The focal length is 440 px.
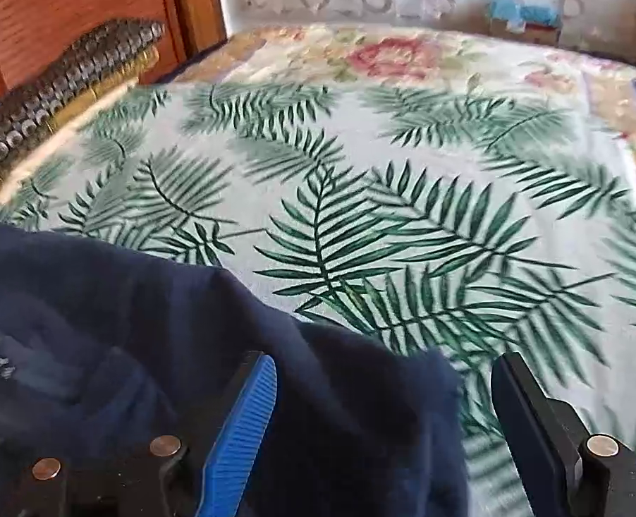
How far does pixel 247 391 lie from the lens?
0.097m

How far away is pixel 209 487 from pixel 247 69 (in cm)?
122.7

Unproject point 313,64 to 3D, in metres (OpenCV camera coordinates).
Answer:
(-0.024, -0.519, 1.113)

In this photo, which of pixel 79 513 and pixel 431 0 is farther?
pixel 431 0

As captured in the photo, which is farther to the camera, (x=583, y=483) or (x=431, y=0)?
(x=431, y=0)

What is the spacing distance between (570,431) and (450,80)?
102.7cm

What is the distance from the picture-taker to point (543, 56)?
1.070 meters

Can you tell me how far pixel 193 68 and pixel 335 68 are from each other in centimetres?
44.5

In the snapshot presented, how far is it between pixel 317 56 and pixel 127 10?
2.057ft

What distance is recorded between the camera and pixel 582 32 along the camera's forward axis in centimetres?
153.2

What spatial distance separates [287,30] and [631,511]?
1.565 m

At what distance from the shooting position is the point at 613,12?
1.399 meters

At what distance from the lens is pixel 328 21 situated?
2.053 meters

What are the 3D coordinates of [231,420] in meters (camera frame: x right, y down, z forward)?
(-0.019, 0.034, 0.087)

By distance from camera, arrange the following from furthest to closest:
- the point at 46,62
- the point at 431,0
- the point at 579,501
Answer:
the point at 431,0, the point at 46,62, the point at 579,501

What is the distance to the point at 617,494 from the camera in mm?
53

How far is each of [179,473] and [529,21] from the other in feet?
6.462

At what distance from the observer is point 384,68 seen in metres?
1.046

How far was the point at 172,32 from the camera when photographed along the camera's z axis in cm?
131.2

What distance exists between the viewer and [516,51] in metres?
1.098

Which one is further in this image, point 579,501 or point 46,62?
point 46,62

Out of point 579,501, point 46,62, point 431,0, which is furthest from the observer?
point 431,0

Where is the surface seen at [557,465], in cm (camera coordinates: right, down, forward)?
(4.1, 3.7, 6.4)
